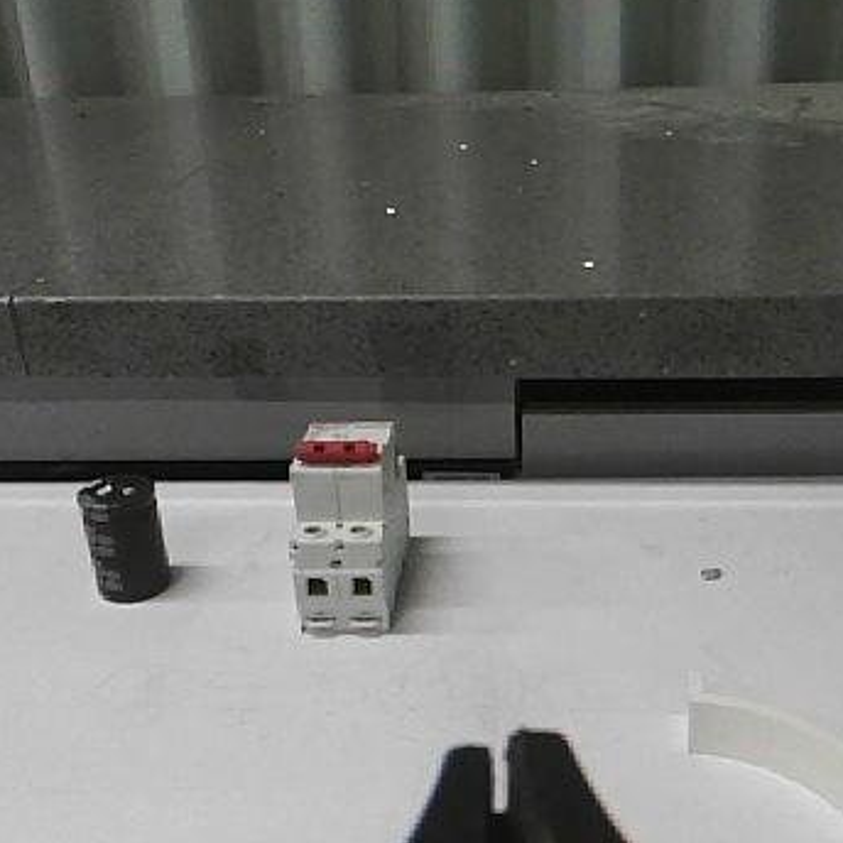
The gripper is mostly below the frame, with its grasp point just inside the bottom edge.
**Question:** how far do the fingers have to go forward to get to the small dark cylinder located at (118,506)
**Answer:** 353 mm

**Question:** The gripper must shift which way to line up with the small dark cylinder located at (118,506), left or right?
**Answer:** left

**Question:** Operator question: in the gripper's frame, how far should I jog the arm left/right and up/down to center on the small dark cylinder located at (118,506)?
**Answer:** left: 156 mm / down: 100 mm

